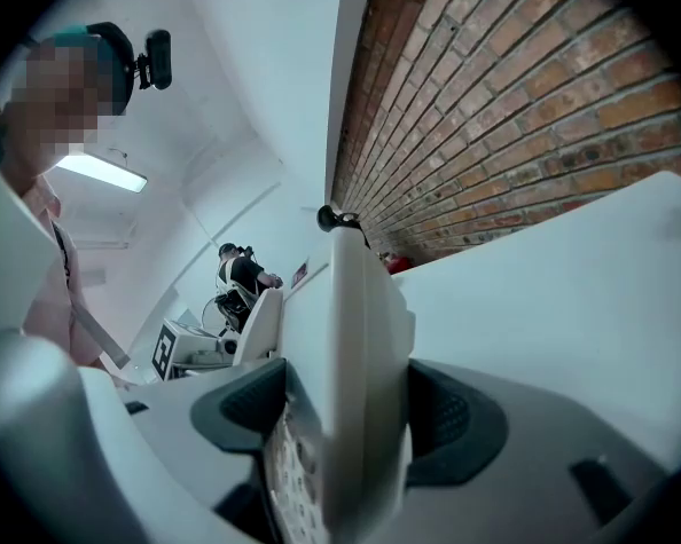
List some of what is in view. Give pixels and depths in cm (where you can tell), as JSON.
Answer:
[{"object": "keypad buttons", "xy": [286, 477]}, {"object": "cream plastic desk telephone", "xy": [346, 352], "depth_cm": 5.6}]

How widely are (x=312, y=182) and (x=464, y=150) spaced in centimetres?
147.9

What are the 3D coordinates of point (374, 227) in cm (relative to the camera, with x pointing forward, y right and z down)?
(151.1, 30.2, -40.2)

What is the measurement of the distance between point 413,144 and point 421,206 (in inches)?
12.10

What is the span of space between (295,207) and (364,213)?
1065mm

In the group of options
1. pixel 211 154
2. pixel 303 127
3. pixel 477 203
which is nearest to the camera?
pixel 477 203

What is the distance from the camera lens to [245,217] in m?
2.095

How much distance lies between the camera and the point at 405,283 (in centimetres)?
43.6

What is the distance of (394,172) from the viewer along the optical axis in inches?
30.40

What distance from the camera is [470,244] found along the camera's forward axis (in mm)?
646

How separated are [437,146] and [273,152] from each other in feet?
7.757

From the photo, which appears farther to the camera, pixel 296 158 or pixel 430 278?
pixel 296 158

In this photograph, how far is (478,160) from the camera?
38.5 centimetres

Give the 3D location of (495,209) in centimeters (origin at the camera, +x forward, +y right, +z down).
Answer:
(43.6, 50.7, -20.9)

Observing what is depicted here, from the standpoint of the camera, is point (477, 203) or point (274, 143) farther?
point (274, 143)

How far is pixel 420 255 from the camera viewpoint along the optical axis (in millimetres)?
1131

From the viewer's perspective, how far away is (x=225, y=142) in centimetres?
189.6

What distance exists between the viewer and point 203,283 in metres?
2.092
